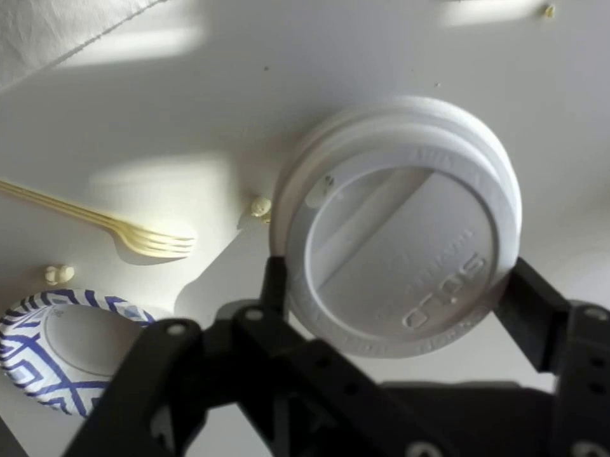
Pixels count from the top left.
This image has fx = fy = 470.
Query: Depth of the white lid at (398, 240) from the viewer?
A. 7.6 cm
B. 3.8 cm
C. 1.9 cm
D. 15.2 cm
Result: D
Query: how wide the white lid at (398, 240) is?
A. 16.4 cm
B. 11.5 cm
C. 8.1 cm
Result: C
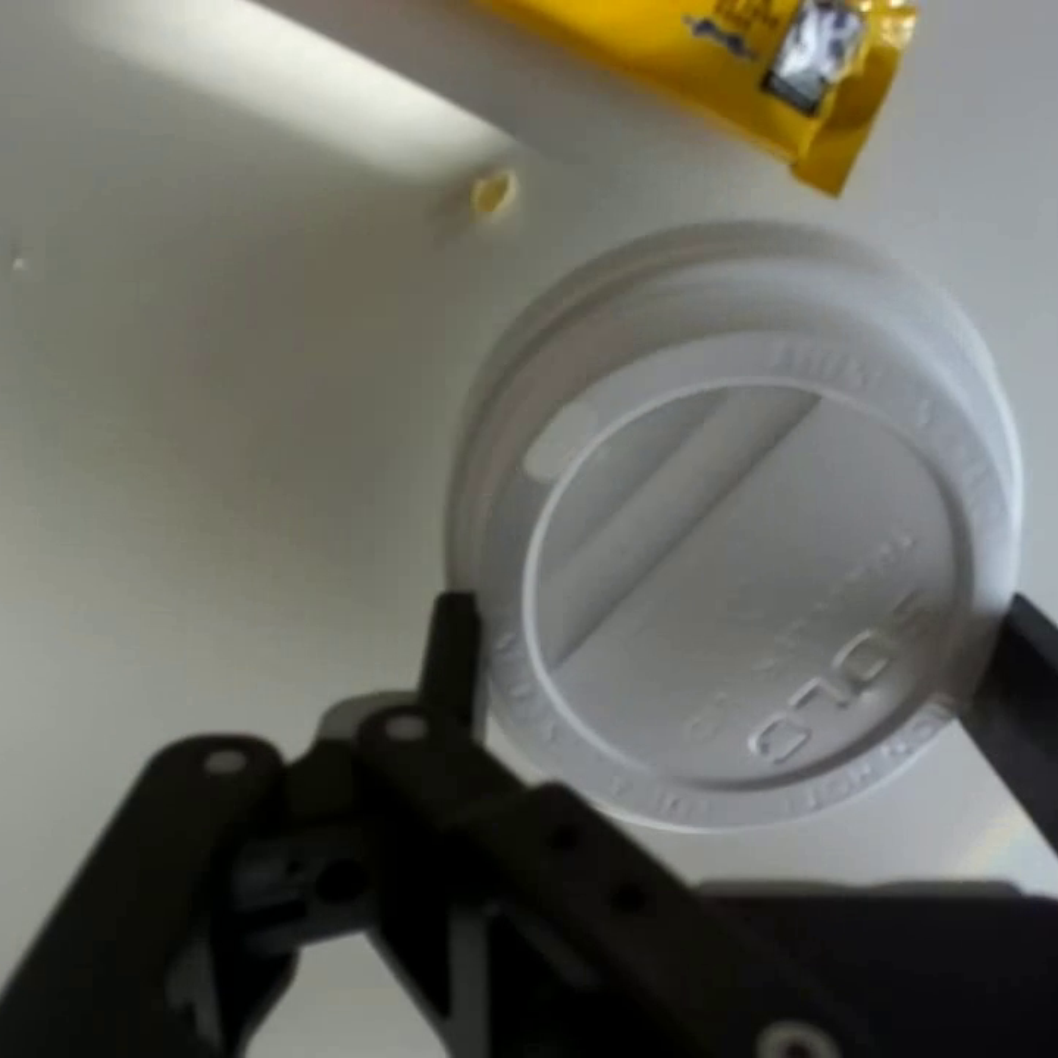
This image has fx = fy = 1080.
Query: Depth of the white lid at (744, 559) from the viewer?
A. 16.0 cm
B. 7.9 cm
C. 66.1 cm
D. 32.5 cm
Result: A
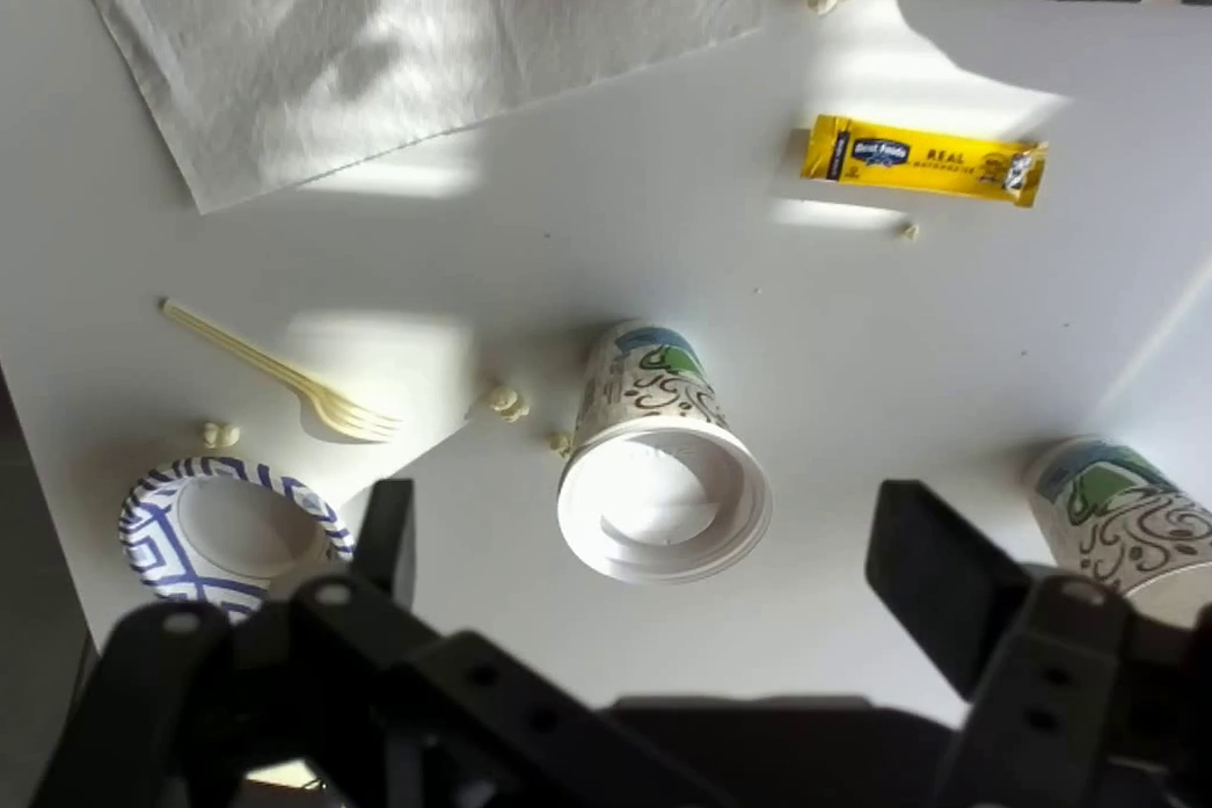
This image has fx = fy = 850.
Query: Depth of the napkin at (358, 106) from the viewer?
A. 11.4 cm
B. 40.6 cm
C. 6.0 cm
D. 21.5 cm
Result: B
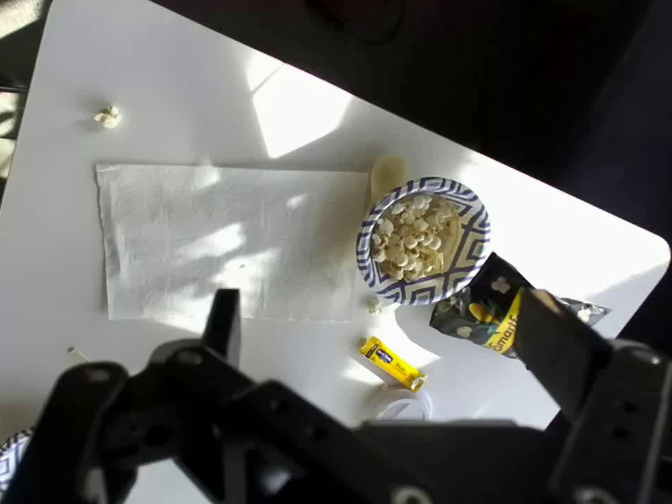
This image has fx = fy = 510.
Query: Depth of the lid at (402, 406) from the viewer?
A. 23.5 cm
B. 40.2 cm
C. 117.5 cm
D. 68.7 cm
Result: D
